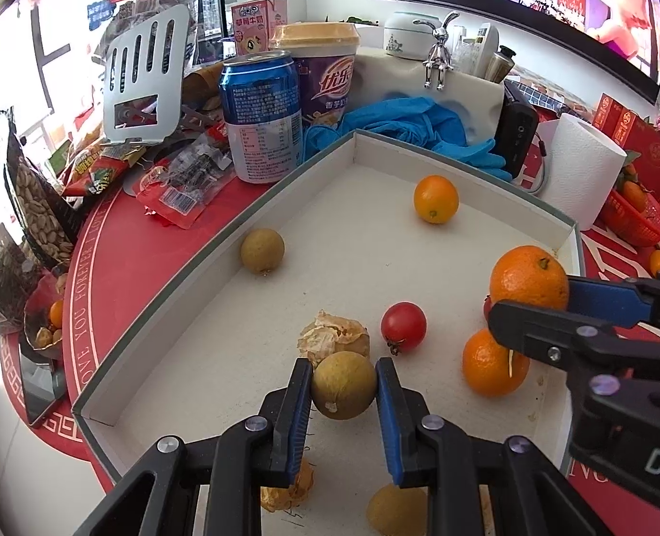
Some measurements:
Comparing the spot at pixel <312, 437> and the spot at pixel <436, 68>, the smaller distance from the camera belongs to the spot at pixel <312, 437>.
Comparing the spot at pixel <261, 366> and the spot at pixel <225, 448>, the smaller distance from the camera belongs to the spot at pixel <225, 448>.
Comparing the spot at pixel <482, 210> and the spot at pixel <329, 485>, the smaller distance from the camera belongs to the spot at pixel <329, 485>.
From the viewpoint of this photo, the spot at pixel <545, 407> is 0.117 metres away.
